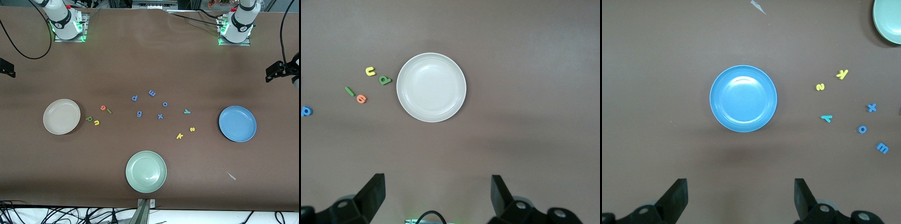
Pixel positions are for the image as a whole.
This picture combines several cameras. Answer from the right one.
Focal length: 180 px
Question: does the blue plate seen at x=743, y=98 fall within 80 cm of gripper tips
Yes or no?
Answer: yes

